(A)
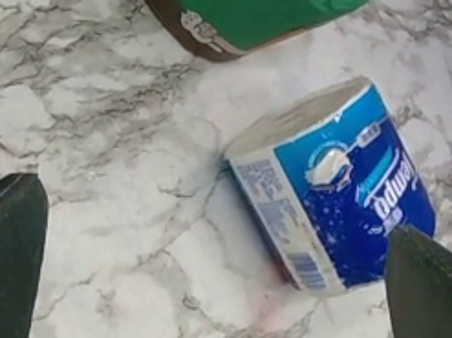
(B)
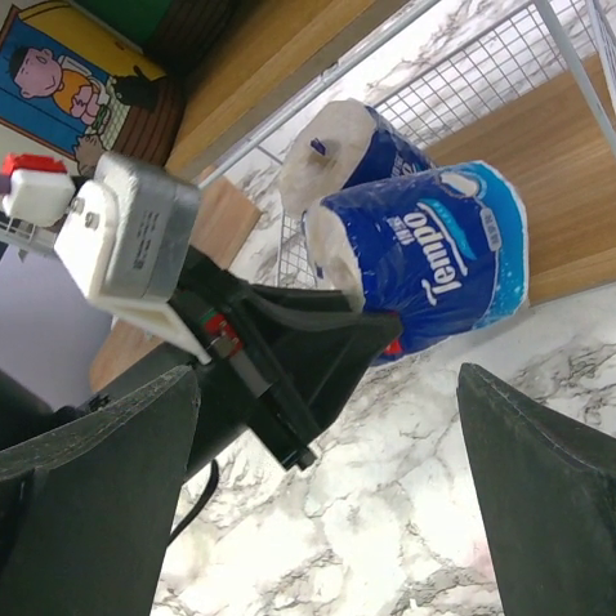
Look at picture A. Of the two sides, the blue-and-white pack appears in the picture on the right.
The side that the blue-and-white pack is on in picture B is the right.
